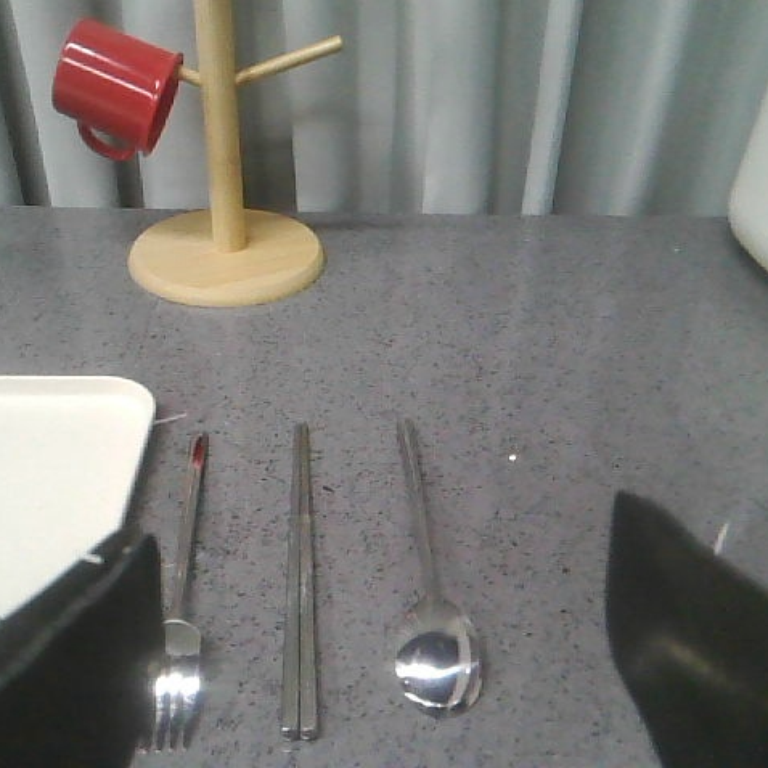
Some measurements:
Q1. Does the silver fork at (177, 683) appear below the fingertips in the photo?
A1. Yes.

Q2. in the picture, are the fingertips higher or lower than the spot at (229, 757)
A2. The fingertips are higher in the picture.

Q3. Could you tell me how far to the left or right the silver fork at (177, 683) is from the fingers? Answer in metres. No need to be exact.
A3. Approximately 0.08 metres left.

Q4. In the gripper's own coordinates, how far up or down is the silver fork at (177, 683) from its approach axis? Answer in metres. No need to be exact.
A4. Move 0.16 metres down.

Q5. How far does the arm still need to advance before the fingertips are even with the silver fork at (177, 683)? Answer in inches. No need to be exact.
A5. 6 inches ahead.

